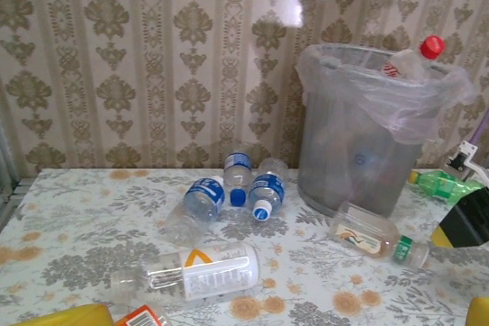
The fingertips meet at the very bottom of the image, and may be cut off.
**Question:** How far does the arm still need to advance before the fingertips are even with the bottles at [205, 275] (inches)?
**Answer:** About 11 inches

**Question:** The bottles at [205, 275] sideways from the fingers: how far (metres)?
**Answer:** Left 0.10 metres

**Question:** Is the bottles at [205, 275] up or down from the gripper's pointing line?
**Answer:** Down

